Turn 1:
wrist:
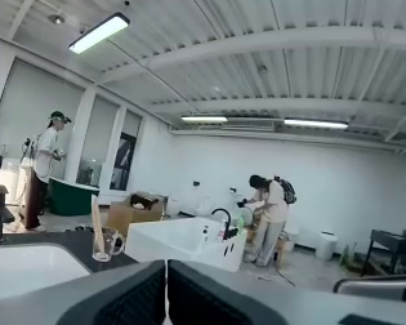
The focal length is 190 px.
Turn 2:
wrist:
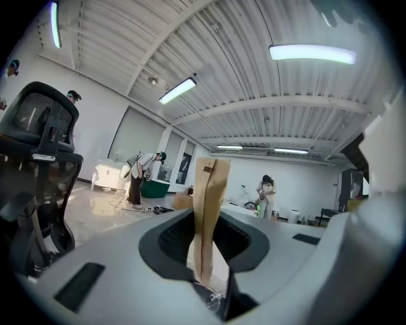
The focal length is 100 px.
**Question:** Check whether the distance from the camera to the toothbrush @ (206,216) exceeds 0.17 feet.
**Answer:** Yes

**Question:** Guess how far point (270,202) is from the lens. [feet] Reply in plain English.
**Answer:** 7.1 feet.

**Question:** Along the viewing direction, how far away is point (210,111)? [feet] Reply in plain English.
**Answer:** Depth: 8.0 feet.

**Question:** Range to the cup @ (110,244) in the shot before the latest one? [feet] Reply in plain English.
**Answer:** About 1.8 feet from the camera.

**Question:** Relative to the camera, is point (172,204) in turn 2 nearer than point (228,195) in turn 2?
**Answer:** Yes

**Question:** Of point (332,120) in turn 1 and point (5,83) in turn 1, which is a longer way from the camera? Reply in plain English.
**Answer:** Point (332,120) in turn 1, I'd say.

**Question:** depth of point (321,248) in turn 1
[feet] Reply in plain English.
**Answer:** About 12.3 feet from the camera.

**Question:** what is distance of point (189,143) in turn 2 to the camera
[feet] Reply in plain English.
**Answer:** About 15.6 feet.

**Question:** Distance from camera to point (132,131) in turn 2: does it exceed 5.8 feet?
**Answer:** Yes

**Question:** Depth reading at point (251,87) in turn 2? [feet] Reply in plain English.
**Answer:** Looks like 4.8 feet.

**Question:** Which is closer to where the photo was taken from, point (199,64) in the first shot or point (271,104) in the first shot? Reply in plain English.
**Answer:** It looks like point (199,64) in the first shot is nearer.

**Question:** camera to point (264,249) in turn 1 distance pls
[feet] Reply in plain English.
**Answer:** Point (264,249) in turn 1 sits about 9.8 feet away.

